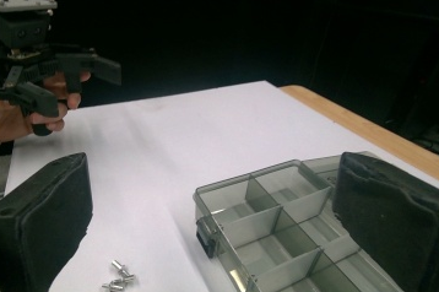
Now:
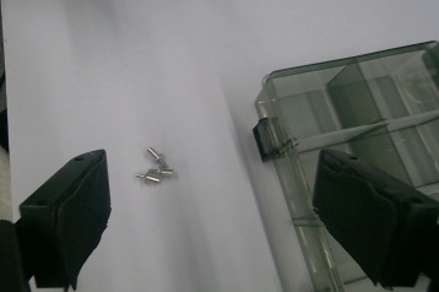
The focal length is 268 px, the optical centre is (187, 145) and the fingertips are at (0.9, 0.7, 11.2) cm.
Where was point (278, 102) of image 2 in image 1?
[206, 206]
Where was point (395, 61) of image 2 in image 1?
[282, 176]
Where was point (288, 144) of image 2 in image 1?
[217, 230]
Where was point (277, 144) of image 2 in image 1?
[210, 233]
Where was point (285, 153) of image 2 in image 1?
[217, 238]
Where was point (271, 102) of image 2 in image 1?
[199, 206]
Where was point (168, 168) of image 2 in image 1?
[130, 275]
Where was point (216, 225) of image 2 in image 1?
out of view
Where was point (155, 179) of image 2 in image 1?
[119, 286]
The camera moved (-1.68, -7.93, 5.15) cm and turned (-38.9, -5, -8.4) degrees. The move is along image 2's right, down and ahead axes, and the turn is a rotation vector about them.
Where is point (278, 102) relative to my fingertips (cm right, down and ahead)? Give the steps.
Match in image 1: (206, 206)
Lens distortion: small
With the camera's turn undone = (206, 206) rotated by (38.9, 5, 8.4) degrees = (238, 19)
Disparity in y = 19 - 102 = -83 px
Pixels from centre = 19 - 145 = -126 px
Depth = (focal length * move down - pixels from centre * move ahead) / disparity = (268 * (-7.93) - (-126) * 5.15) / (-83) = (-2125.24 - (-648.9)) / (-83) = -1476.34 / (-83) = 17.8 cm
Right of the camera = (x - centre x) * depth / focal length = (278 - 187) * 17.8 / 268 = 6.0 cm
Down from the camera = (y - centre y) * depth / focal length = (102 - 145) * 17.8 / 268 = -2.9 cm
From the fingertips = (right, down, depth) - fingertips = (6.0, -2.9, 17.8) - (0.9, 0.7, 11.2) = (5.1, -3.6, 6.6) cm
Is that point where the fingertips would close? no
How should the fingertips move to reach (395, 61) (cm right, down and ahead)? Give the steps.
Match in image 1: (282, 176)
Lens distortion: small
With the camera's turn undone = (282, 176) rotated by (38.9, 5, 8.4) degrees = (336, -6)
Disparity in y = -6 - 61 = -67 px
Pixels from centre = -6 - 145 = -151 px
Depth = (focal length * move down - pixels from centre * move ahead) / disparity = (268 * (-7.93) - (-151) * 5.15) / (-67) = (-2125.24 - (-777.65)) / (-67) = -1347.59 / (-67) = 20.1 cm
Right of the camera ≈ 15.8 cm
Down from the camera ≈ -6.4 cm
From the fingertips = (right, down, depth) - fingertips = (15.8, -6.4, 20.1) - (0.9, 0.7, 11.2) = (14.9, -7.1, 8.9) cm
Is that point where the fingertips would close? no
